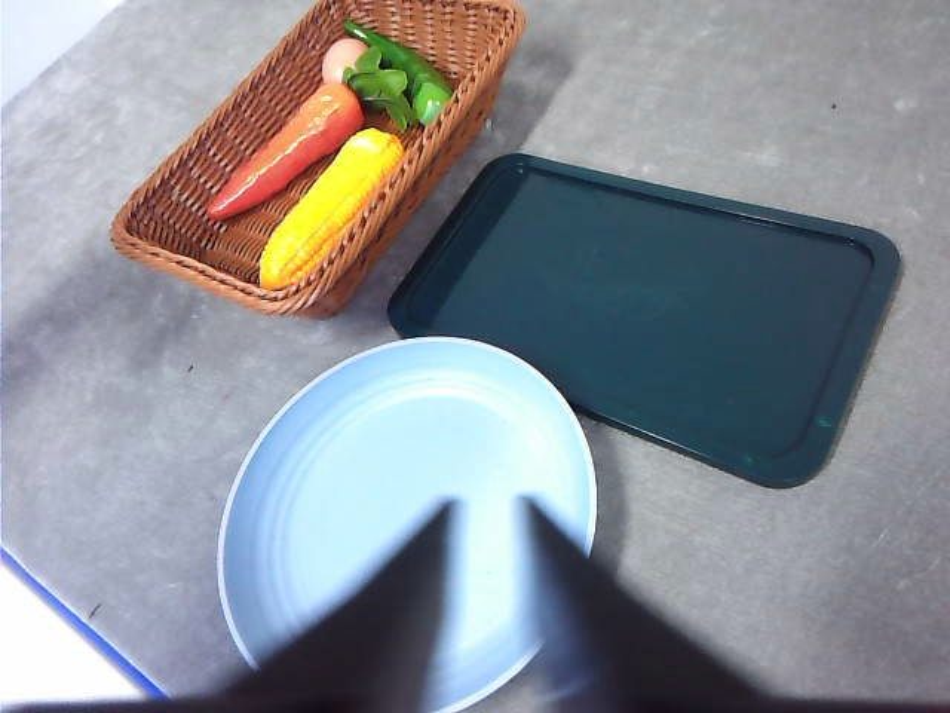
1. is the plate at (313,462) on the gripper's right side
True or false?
False.
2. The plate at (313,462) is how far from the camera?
The depth is 0.390 meters.
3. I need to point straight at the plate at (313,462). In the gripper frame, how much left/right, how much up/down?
Move 0.101 meters to the left and 0.128 meters down.
